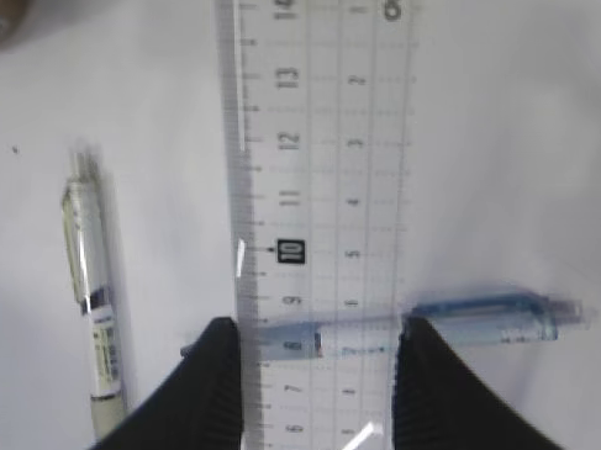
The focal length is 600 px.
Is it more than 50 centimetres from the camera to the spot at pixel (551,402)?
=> No
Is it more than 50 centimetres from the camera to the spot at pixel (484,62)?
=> No
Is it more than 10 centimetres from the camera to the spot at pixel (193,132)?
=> Yes
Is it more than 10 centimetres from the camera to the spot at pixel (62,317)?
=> Yes
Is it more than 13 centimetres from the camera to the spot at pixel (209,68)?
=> Yes
